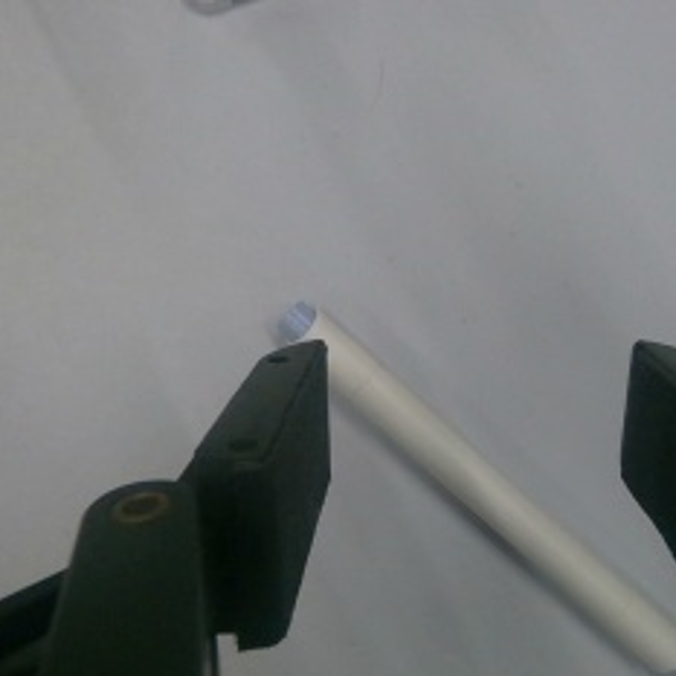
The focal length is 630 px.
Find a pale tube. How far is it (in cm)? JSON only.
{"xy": [616, 607], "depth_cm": 16.7}
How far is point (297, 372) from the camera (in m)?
0.091
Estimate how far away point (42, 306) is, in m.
0.166
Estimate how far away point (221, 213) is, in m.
0.179
